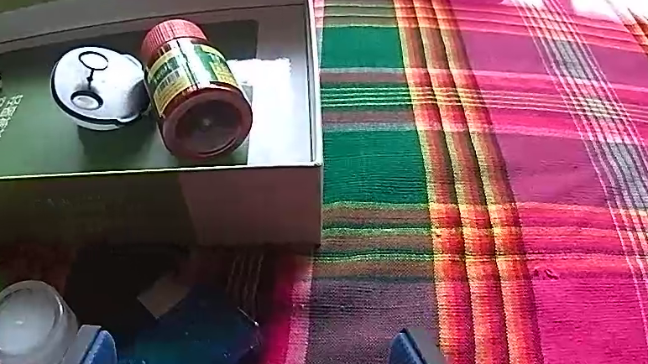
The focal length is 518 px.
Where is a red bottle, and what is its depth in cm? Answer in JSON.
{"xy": [198, 86], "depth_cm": 16.2}
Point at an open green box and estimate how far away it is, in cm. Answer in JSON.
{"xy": [50, 205], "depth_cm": 14.8}
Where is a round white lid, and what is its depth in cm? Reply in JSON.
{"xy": [96, 86], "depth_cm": 19.6}
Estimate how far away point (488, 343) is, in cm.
12.9
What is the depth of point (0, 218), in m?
0.155
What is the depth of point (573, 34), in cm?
22.2
